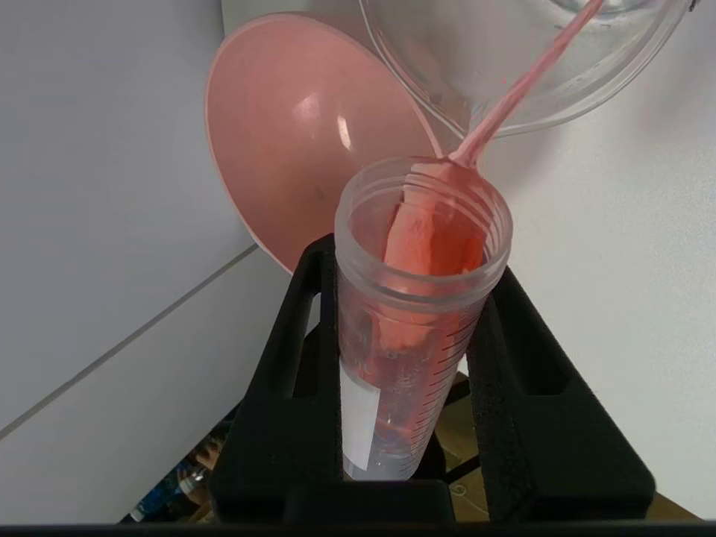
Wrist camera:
### From the camera's point of view, which is nearer: the spot at pixel (x=136, y=216) or the spot at pixel (x=262, y=141)?
A. the spot at pixel (x=136, y=216)
B. the spot at pixel (x=262, y=141)
B

### From the camera's point of view, which is nearer: the spot at pixel (x=548, y=501) or the spot at pixel (x=310, y=126)?
A. the spot at pixel (x=548, y=501)
B. the spot at pixel (x=310, y=126)
A

### From the camera's point of view, which is nearer: the spot at pixel (x=321, y=99) or the spot at pixel (x=266, y=426)?
A. the spot at pixel (x=321, y=99)
B. the spot at pixel (x=266, y=426)
B

### Compute the depth of the spot at pixel (x=49, y=250) in camera coordinates.
A. 28.5 cm
B. 17.9 cm
A

